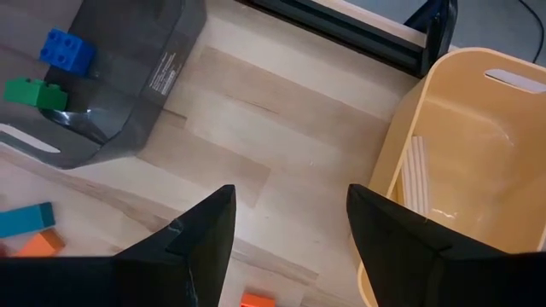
Query: If someone blew on the blue block at 29,218 from the side facing the middle of the photo, which way would it drift in the image, right or left?
(A) left
(B) right
Result: A
Query: Once the photo is flipped top to bottom, which side of the frame holds the wooden block at 44,246, right or left?
(A) right
(B) left
Result: B
Query: To put the wooden block at 44,246 at the image centre by turning the camera, should the camera turn right or left?
(A) left
(B) right
Result: A
Query: Would a leftward sideways sweep of the gripper, in the camera's view, be the direction that could clip the blue block at 29,218?
(A) yes
(B) no
Result: A
